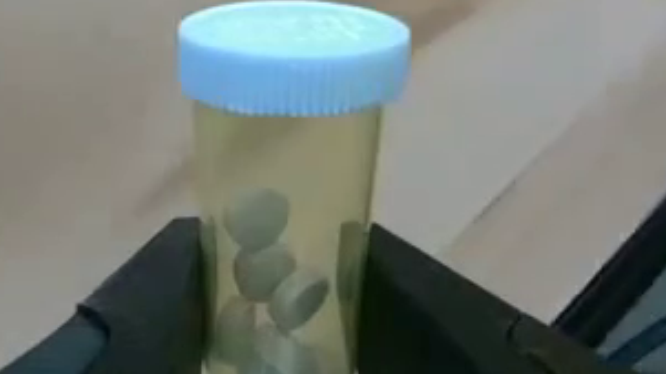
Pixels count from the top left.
* **depth to the yellow-green bottle seen at [288, 237]:** 84 mm.
* **nearest to cam (the spot at pixel [461, 324]|the spot at pixel [583, 5]):** The spot at pixel [461, 324].
* **the spot at pixel [432, 40] camera distance:** 208 mm.
* **distance camera to the spot at pixel [658, 364]:** 266 mm.
* **farther from lens, the spot at pixel [87, 279] or the spot at pixel [419, 175]:** The spot at pixel [419, 175].
* **measured depth of the spot at pixel [211, 74]:** 76 mm.
